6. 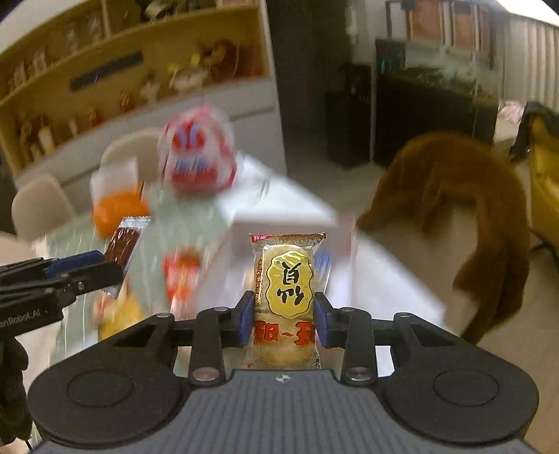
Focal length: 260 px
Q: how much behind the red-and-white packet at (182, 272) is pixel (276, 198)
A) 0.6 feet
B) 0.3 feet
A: A
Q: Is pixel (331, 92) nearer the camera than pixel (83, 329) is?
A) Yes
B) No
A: B
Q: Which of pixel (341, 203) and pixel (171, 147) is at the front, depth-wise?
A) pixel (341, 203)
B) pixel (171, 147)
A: B
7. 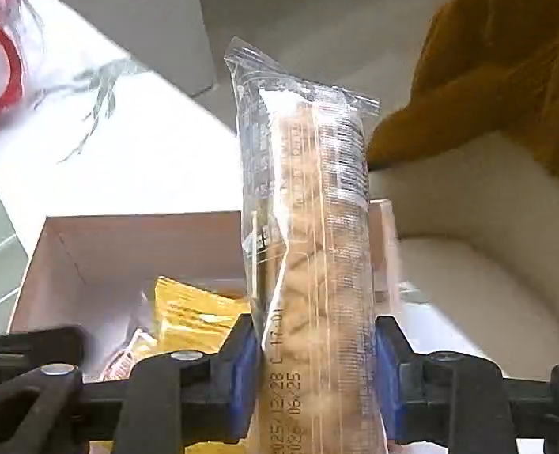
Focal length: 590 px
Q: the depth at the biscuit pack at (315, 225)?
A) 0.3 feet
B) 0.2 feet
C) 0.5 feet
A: C
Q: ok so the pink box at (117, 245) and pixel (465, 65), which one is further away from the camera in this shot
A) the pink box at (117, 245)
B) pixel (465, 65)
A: B
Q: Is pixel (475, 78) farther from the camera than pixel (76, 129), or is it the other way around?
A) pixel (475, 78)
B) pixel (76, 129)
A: A
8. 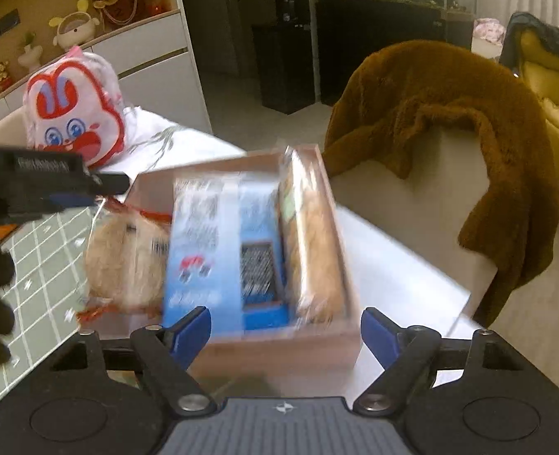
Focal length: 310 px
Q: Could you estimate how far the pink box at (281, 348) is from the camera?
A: 0.6 feet.
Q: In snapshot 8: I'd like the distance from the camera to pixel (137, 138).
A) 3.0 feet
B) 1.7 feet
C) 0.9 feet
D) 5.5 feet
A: B
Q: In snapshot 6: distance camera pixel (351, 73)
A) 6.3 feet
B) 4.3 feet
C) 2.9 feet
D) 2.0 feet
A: A
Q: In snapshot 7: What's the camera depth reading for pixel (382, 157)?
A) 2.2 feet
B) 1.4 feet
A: A
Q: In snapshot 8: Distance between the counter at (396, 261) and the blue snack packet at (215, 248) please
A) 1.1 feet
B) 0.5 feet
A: B
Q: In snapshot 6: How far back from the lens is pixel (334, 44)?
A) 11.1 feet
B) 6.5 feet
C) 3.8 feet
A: B
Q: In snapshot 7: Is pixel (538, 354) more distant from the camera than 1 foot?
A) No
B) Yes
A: B
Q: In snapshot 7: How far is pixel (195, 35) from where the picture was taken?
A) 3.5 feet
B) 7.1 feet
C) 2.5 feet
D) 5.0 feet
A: D
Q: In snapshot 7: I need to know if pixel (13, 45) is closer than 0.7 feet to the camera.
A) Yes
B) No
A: B
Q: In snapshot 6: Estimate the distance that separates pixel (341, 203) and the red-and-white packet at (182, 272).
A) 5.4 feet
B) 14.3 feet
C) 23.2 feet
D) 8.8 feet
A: A
